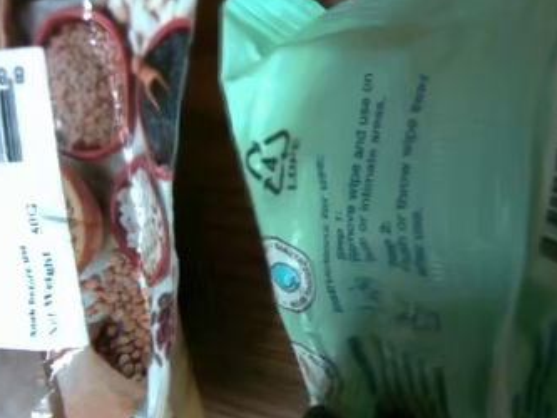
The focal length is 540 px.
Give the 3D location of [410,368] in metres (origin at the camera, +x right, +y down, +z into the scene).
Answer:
(0.020, 0.024, 0.078)

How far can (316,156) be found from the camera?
7.6 centimetres

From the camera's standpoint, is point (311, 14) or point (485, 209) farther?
point (311, 14)

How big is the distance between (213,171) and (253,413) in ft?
0.204

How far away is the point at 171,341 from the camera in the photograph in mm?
100

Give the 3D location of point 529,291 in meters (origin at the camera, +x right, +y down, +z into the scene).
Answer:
(0.034, 0.011, 0.069)

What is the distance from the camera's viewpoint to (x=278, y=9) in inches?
3.56

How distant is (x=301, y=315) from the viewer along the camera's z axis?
0.277 ft

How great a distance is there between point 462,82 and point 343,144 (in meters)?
0.018

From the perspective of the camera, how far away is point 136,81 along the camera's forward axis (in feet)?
0.305

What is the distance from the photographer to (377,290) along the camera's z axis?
0.253 ft

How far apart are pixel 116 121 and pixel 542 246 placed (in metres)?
0.069

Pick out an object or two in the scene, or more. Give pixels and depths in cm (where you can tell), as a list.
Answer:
- crinkled mint-green plastic packet (544, 306): 6.9 cm
- glossy clear mushroom bag (61, 224)

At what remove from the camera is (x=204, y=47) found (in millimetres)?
106

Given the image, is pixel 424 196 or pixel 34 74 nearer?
pixel 424 196

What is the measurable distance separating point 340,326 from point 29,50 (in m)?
0.068

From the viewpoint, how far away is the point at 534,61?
0.064 metres

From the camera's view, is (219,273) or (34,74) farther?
(219,273)
